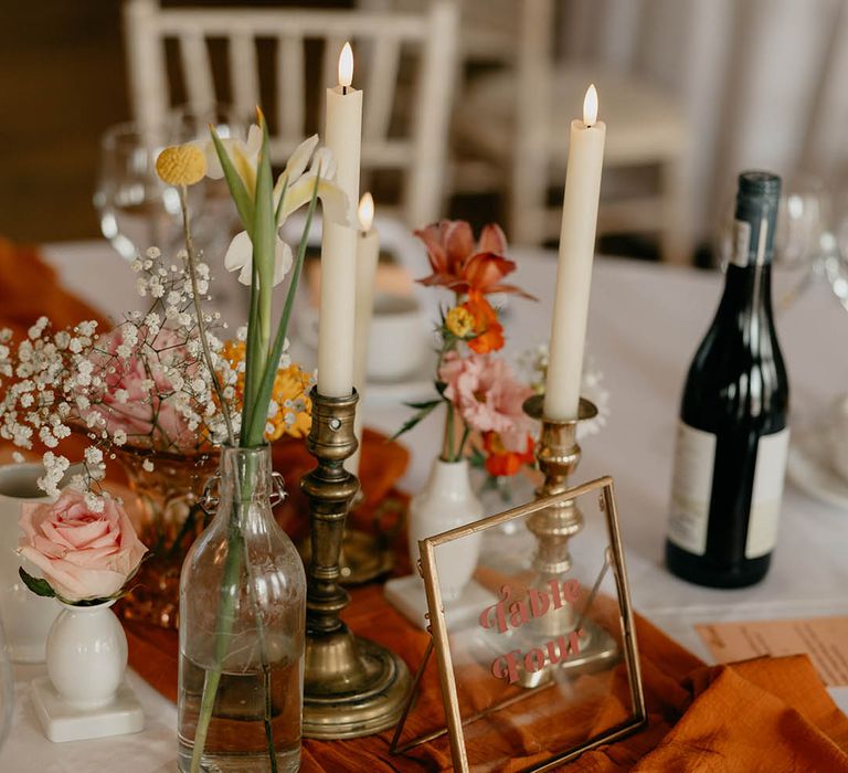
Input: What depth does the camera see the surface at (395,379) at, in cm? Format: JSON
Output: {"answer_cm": 164}
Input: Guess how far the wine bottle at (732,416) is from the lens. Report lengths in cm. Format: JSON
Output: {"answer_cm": 134}
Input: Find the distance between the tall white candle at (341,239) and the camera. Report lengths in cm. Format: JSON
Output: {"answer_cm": 108}
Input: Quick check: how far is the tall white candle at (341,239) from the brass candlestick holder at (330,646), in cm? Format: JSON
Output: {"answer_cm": 27}
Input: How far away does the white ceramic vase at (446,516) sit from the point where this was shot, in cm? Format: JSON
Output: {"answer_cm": 127}
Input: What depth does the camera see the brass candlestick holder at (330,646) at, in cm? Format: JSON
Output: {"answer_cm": 119}
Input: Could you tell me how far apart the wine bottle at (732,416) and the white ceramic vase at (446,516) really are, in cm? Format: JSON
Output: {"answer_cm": 22}
